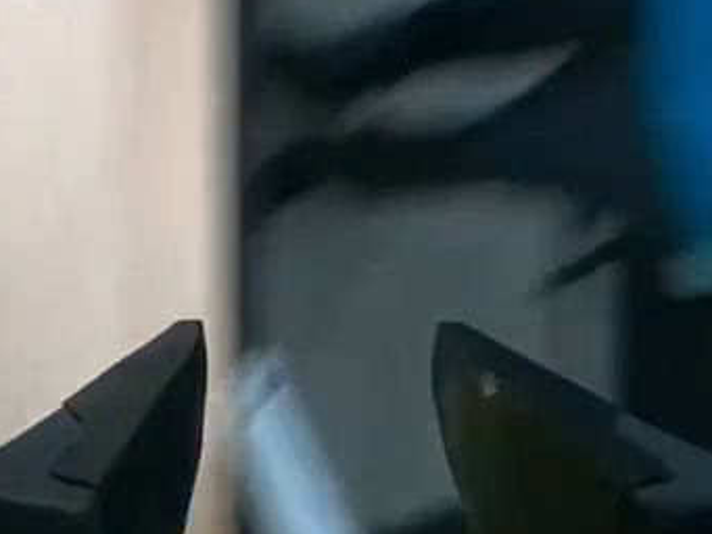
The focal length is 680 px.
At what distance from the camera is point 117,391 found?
0.076 meters

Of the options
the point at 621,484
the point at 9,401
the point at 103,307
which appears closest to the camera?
the point at 621,484

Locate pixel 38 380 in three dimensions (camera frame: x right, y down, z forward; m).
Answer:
(-0.137, 0.050, 0.279)

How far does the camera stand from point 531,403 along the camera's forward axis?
80mm

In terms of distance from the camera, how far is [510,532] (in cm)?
8.5

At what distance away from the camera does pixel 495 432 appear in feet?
0.285

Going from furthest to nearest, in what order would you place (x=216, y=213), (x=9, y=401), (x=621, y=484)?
(x=216, y=213)
(x=9, y=401)
(x=621, y=484)

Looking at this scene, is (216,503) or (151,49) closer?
(151,49)

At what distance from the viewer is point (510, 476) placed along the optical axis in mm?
84

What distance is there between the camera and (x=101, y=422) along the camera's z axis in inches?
2.68

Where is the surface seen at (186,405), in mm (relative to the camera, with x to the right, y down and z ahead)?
(-22, 18, 86)

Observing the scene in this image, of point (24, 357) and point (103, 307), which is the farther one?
point (103, 307)

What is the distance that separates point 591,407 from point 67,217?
25.8 cm

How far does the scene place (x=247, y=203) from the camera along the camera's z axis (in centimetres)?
34.7

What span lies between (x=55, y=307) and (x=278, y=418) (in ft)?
0.431

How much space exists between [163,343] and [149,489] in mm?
27

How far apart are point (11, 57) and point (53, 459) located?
0.259m

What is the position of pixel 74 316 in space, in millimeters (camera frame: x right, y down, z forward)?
(-125, 22, 288)

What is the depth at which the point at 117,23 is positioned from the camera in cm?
29.6

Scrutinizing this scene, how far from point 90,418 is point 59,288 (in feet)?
0.780

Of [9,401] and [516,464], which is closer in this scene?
[516,464]

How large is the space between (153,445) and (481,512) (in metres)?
0.046

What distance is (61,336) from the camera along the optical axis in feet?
0.936
